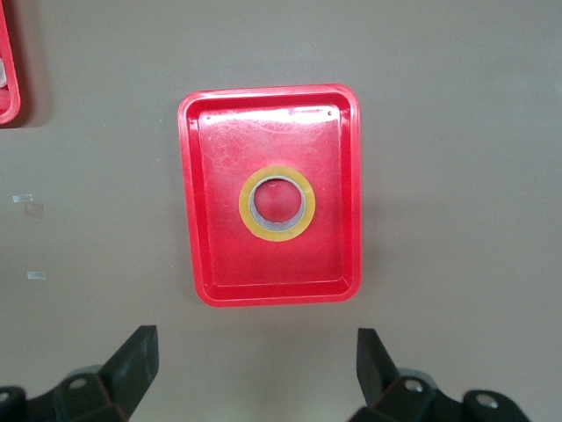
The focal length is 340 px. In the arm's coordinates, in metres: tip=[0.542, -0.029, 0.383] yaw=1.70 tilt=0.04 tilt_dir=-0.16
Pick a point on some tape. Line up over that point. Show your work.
Tape: at (268, 230)
Going straight down, the gripper lands at: (276, 213)
Gap right in the picture ≈ -0.011 m
Gap up in the picture ≈ -0.018 m
Picture right, in the arm's axes = (cos(yaw), sin(yaw)) = (cos(1.70), sin(1.70)) = (-0.129, 0.992)
Picture up, in the arm's axes = (-sin(yaw), cos(yaw)) = (-0.992, -0.129)
Move = gap right · picture right + gap up · picture up = -0.011 · (-0.129, 0.992) + (-0.018) · (-0.992, -0.129) = (0.019, -0.009) m
New position = tip + move = (0.542, -0.029) + (0.019, -0.009) = (0.561, -0.038) m
Distance to move = √(0.019² + (-0.009)²) = 0.021 m
Lined up before the move (within 0.02 m)? 0.021 ≥ 0.02, so no
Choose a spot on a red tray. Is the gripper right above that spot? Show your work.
Red tray: at (272, 158)
Going straight down, the gripper lands at: (276, 213)
Gap right in the picture ≈ -0.005 m
Gap up in the picture ≈ 0.086 m
Picture right, in the arm's axes = (cos(yaw), sin(yaw)) = (cos(1.70), sin(1.70)) = (-0.129, 0.992)
Picture up, in the arm's axes = (-sin(yaw), cos(yaw)) = (-0.992, -0.129)
Move = gap right · picture right + gap up · picture up = -0.005 · (-0.129, 0.992) + 0.086 · (-0.992, -0.129) = (-0.085, -0.016) m
New position = tip + move = (0.542, -0.029) + (-0.085, -0.016) = (0.457, -0.045) m
Distance to move = √((-0.085)² + (-0.016)²) = 0.086 m
Lined up (within 0.02 m)? 0.086 ≥ 0.02, so no
